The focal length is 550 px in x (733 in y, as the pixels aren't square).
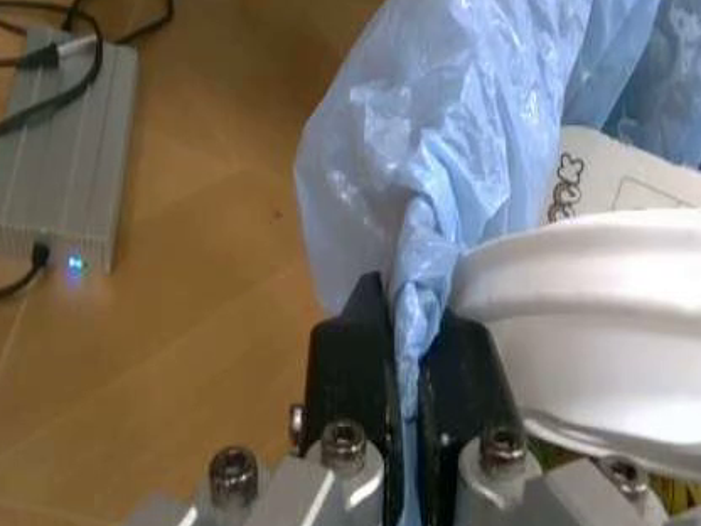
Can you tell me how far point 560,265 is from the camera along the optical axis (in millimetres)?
90

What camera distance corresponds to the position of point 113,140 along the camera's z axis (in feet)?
2.275

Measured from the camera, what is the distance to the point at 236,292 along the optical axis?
69.9 cm

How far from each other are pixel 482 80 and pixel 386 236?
29 millimetres

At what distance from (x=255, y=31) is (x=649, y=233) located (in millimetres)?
923

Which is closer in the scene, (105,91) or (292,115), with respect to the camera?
(105,91)

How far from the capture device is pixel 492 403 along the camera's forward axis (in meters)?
0.089

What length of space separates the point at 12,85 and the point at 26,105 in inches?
1.23

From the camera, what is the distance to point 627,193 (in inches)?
5.85

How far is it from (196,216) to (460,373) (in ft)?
2.226

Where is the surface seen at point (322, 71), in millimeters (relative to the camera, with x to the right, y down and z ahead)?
(-47, -243, 949)

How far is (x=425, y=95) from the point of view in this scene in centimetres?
10.6

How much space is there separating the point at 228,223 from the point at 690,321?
27.30 inches

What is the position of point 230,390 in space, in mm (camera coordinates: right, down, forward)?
(-141, 112, 635)

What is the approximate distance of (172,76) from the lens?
830mm

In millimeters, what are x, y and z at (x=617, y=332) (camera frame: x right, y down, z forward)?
(44, 9, 90)

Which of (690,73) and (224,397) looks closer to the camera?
(690,73)

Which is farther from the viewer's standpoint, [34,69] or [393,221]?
[34,69]

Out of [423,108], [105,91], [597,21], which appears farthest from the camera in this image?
[105,91]

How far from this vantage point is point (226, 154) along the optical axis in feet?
2.612

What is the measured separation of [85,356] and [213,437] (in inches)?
6.16

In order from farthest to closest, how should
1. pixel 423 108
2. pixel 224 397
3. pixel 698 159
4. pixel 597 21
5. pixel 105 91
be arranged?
pixel 105 91 → pixel 224 397 → pixel 698 159 → pixel 597 21 → pixel 423 108

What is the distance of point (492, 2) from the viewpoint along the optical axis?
113 mm
